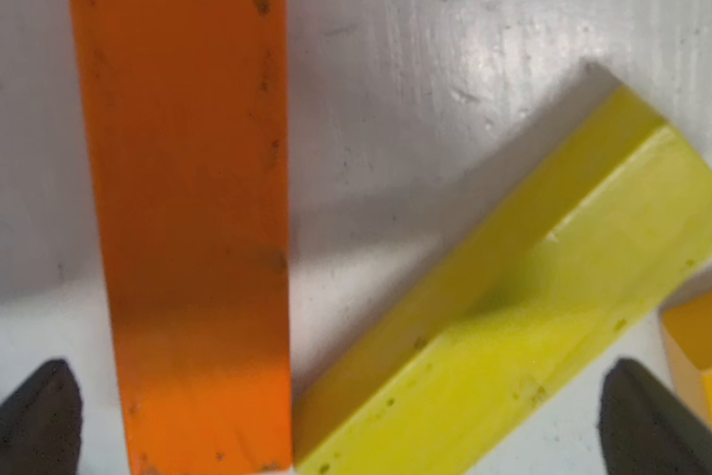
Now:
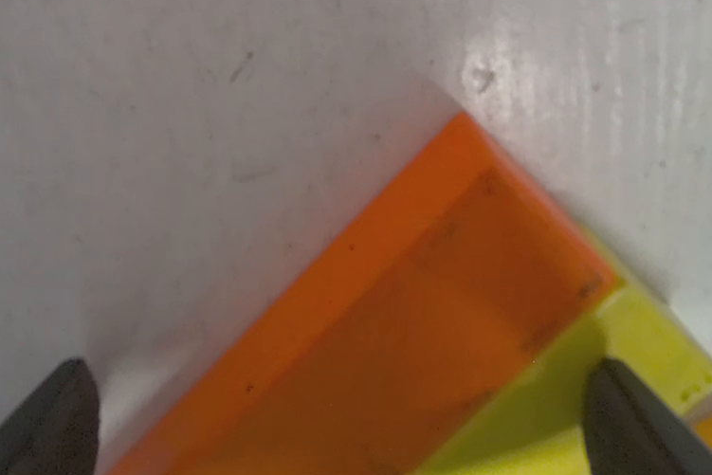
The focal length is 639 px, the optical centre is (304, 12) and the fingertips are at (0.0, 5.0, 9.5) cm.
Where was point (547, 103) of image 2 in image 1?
out of view
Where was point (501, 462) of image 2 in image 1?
[538, 311]
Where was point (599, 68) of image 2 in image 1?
out of view
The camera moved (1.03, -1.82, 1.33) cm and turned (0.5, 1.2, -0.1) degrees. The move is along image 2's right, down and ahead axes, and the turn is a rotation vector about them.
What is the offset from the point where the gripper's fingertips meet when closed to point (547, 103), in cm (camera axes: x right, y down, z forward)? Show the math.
In image 1: out of view, so can't triangulate
Depth by eye ≈ 9.4 cm
Right of the camera ≈ 3.5 cm
Down from the camera ≈ 1.2 cm
Offset = (right, down, depth) - fingertips = (3.5, 1.2, 9.4) - (0.0, 5.0, 9.5) = (3.5, -3.8, -0.1) cm
If I closed now, would that point be between the fingertips? no
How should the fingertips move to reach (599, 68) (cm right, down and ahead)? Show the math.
In image 1: out of view, so can't triangulate
Depth by eye ≈ 9.3 cm
Right of the camera = (x - centre x) * depth / focal length = (599 - 304) * 9.3 / 639 = 4.3 cm
Down from the camera = (y - centre y) * depth / focal length = (68 - 12) * 9.3 / 639 = 0.8 cm
Offset = (right, down, depth) - fingertips = (4.3, 0.8, 9.3) - (0.0, 5.0, 9.5) = (4.3, -4.2, -0.2) cm
If I closed now, would that point be between the fingertips? no
